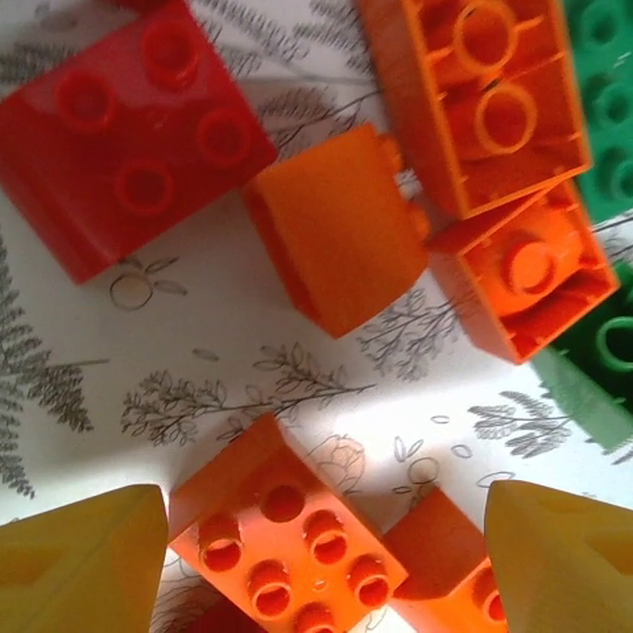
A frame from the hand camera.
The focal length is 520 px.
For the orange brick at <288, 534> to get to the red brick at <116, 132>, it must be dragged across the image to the left.
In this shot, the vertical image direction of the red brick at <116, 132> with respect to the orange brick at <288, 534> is up.
